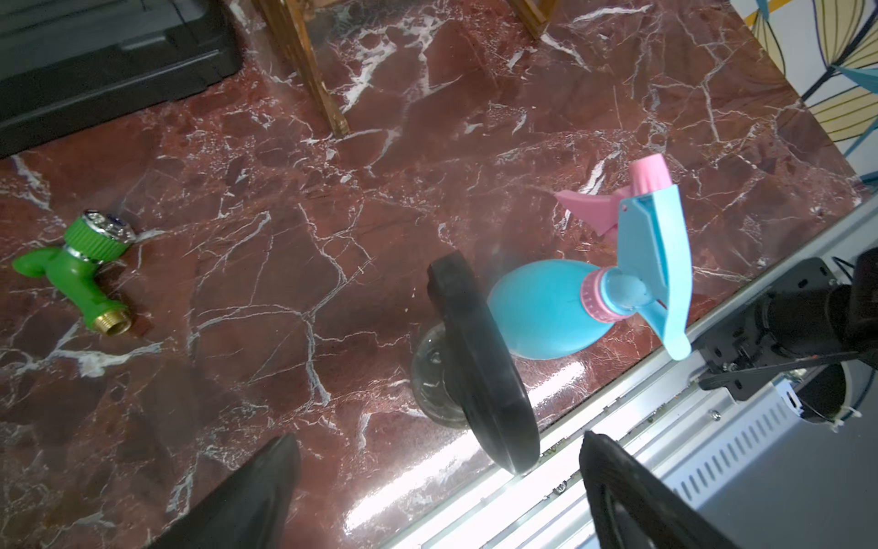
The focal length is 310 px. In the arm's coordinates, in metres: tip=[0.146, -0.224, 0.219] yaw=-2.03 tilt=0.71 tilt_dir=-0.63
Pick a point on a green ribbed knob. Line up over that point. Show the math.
Green ribbed knob: at (99, 235)
Where the gripper would land: (407, 379)
Gap right in the image ~ -0.268 m
Gap up in the image ~ 0.116 m
Image right, in the arm's axes = (cos(yaw), sin(yaw)) = (cos(-2.03), sin(-2.03)) = (-0.443, -0.896)
Image up, in the arm's axes = (-sin(yaw), cos(yaw)) = (0.896, -0.443)
Move = gap right * image right + gap up * image up = -0.268 * (-0.443, -0.896) + 0.116 * (0.896, -0.443) = (0.223, 0.189) m
Target = tip + move = (0.146, -0.224) + (0.223, 0.189) = (0.369, -0.035) m
Distance to move = sqrt(0.223**2 + 0.189**2) = 0.292 m
Lined up already (within 0.02 m)? 0.292 >= 0.02, so no
